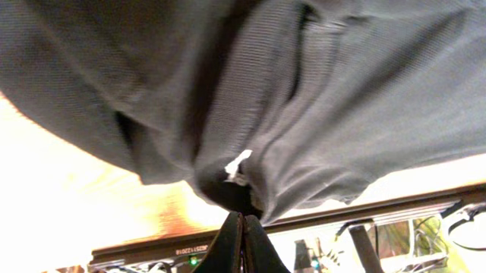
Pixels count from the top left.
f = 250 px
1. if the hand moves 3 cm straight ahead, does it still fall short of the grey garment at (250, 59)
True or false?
True
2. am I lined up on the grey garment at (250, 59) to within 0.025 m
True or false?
False
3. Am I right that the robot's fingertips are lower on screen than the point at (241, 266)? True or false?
False
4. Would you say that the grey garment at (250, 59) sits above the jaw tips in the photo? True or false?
True
